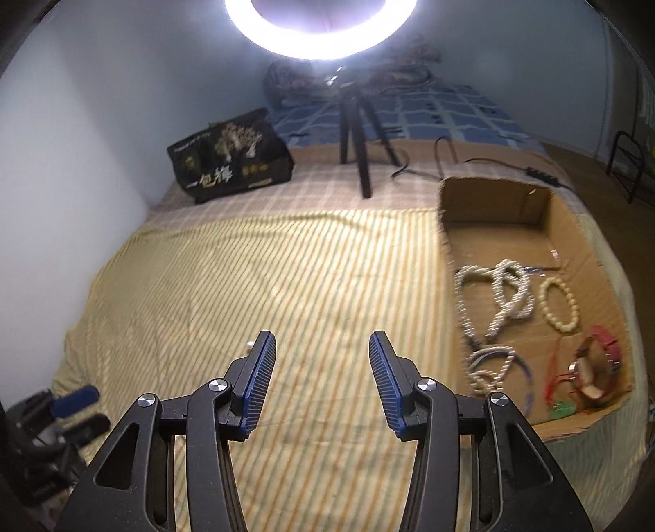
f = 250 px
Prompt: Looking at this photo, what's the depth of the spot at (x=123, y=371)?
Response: 25.0 centimetres

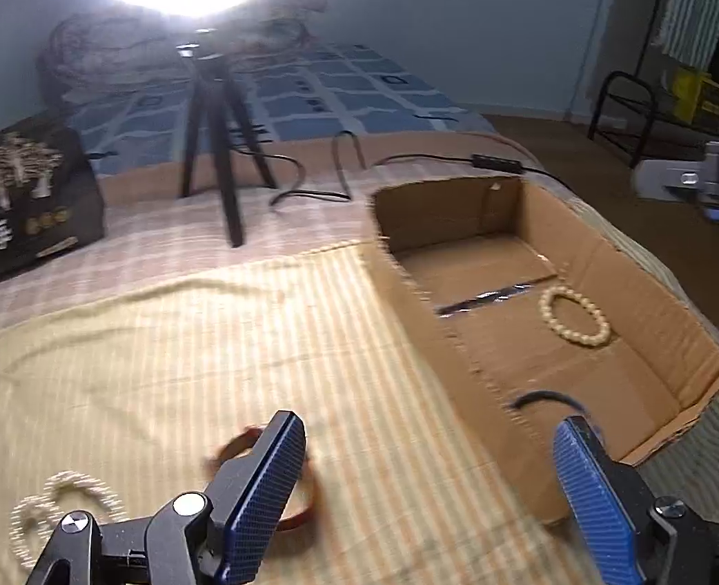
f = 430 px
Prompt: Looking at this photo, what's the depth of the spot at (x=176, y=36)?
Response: 86.0 centimetres

